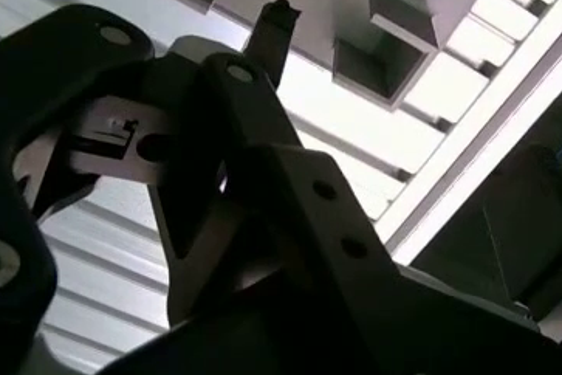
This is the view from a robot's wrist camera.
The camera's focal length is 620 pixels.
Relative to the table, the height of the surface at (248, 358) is 10in.
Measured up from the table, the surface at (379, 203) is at 0in.
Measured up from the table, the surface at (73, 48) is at 8in.
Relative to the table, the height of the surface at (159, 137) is 8in.
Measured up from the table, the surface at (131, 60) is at 8in.
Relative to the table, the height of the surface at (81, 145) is 8in.
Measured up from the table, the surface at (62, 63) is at 8in.
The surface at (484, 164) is 0in above the table.
